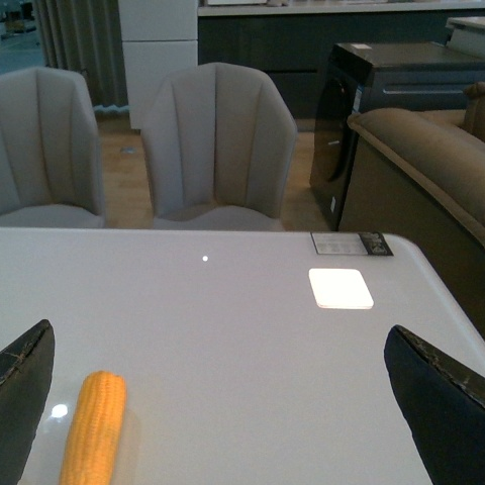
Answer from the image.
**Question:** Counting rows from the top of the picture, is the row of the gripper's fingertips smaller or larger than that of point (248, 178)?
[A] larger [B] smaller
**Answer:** A

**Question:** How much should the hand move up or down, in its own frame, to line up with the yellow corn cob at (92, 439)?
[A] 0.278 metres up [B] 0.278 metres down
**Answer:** B

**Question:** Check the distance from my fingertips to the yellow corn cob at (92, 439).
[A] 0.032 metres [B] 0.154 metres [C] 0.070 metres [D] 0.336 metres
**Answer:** D

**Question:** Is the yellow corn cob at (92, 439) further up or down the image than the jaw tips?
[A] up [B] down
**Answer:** B

